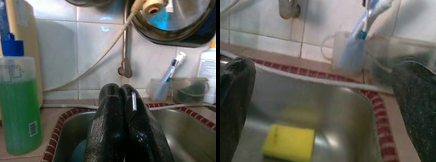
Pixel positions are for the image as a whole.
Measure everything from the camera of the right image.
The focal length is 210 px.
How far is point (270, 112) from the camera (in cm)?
46.1
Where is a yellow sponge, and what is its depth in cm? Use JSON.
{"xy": [289, 143], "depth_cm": 41.2}
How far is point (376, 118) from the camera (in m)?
0.310
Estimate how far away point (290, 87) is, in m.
0.430
